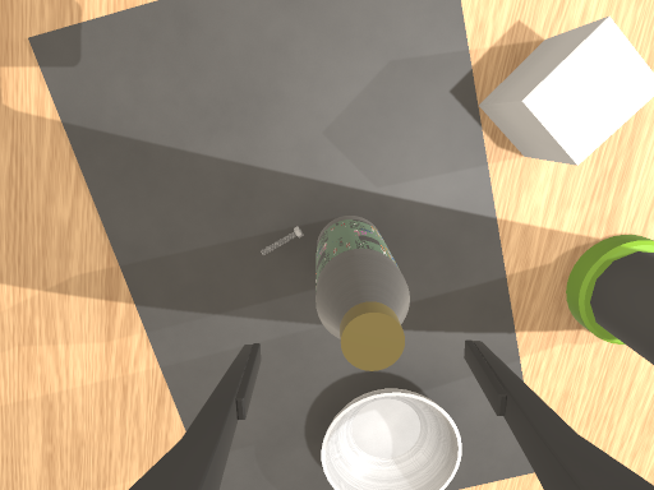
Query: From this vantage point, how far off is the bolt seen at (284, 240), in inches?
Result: 14.2 in
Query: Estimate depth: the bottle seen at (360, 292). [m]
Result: 0.230 m
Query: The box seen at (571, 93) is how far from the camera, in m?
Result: 0.269 m
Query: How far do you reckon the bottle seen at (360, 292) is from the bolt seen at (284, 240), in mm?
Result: 143 mm
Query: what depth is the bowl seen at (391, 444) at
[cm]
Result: 41.5 cm
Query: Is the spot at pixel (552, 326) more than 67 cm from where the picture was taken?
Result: no
